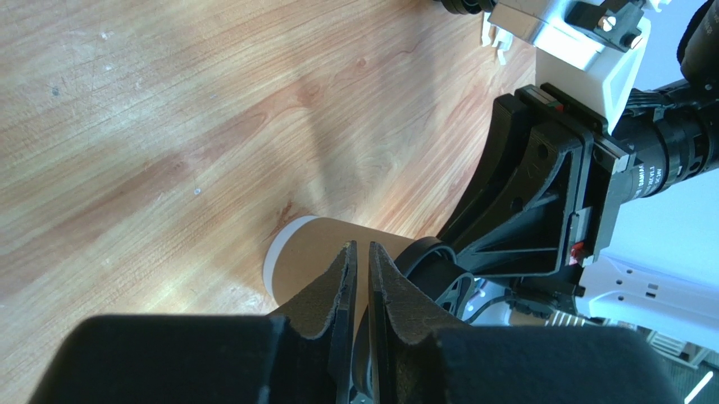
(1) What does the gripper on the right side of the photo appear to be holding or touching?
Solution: A brown cylinder with a white rim
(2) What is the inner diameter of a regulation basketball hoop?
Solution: 18 inches (about 46 cm)
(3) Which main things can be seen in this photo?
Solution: Wooden surface, brown cylindrical object, black grippers, camera lens
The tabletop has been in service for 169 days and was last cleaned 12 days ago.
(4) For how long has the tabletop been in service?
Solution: 169 days
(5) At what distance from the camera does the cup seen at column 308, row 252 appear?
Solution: 7.9 inches
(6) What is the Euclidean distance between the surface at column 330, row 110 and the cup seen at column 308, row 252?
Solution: 3.6 inches
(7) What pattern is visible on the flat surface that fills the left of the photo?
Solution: Wood grain
